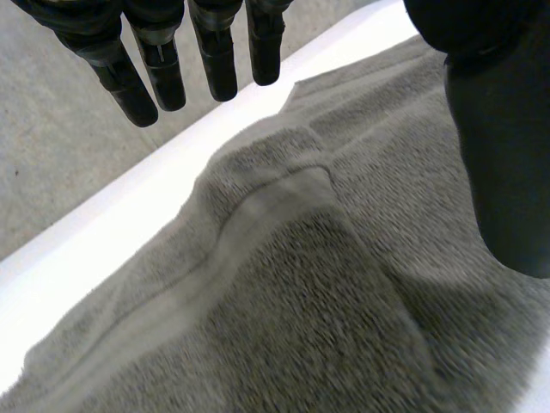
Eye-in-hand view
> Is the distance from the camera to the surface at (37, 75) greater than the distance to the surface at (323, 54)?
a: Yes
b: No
b
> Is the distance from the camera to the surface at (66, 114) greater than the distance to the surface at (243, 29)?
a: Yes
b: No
b
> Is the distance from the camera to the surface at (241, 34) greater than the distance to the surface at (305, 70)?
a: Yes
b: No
a
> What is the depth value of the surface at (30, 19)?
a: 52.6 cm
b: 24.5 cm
a
